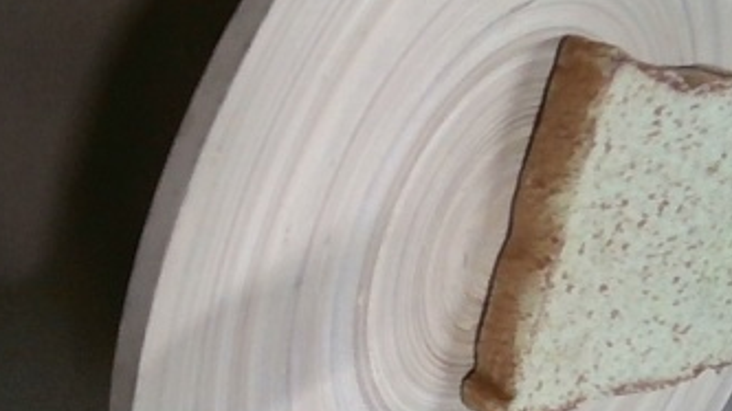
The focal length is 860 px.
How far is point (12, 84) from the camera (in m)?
0.152
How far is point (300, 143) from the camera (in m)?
0.167
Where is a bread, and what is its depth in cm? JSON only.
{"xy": [671, 247], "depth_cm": 27.8}
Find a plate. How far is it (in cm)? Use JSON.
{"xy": [355, 321], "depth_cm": 22.1}
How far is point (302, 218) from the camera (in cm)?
18.4
